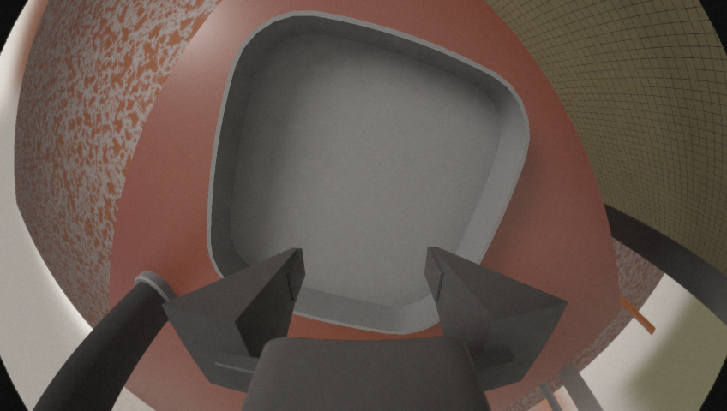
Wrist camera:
Of the spot at (x=521, y=14) and the tray at pixel (x=359, y=163), which one is farther from the camera?
Answer:
the spot at (x=521, y=14)
How far away does the spot at (x=437, y=193) sit from the point where this was shot? Measure in m.
Answer:
0.227 m
Depth of the spot at (x=274, y=231) from the viewer? Measure in m.
Answer:
0.237 m
What's the depth to the spot at (x=372, y=162)? Measure in m.
Answer:
0.217 m
Who's farther from the camera here, the spot at (x=495, y=212) or the spot at (x=552, y=363)?
Answer:
the spot at (x=552, y=363)
How far does the camera sit from the spot at (x=213, y=77)? Measure in m.
Answer:
0.187 m
